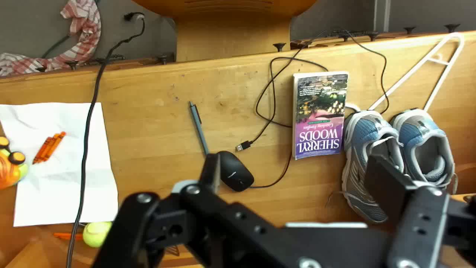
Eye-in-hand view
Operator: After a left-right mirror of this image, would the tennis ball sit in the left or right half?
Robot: right
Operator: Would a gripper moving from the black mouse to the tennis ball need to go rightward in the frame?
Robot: no
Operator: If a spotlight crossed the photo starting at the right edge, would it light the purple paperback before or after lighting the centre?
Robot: before
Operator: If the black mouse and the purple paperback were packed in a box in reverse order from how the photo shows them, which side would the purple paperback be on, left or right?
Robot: left
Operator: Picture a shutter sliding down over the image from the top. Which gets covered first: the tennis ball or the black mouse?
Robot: the black mouse
